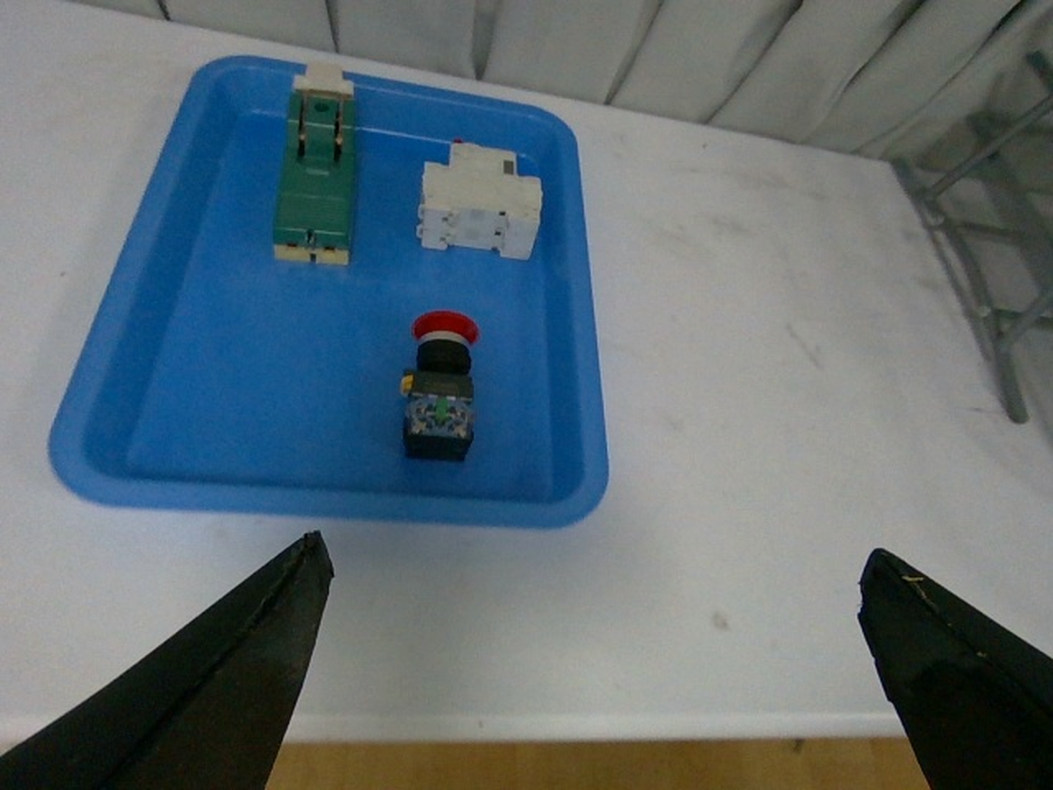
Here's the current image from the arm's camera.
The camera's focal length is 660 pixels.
Left/right direction to push the button seen at 441,387 to the blue tray seen at 199,397: left.
With the blue tray seen at 199,397 as the reference, the white terminal block seen at 479,204 lies to the right in the picture.
From the camera's view, relative to the white terminal block seen at 479,204, the green-and-cream switch block seen at 316,173 is on the left.
Along the image's vertical axis, the green-and-cream switch block seen at 316,173 is displaced from the button seen at 441,387 in this direction: up.
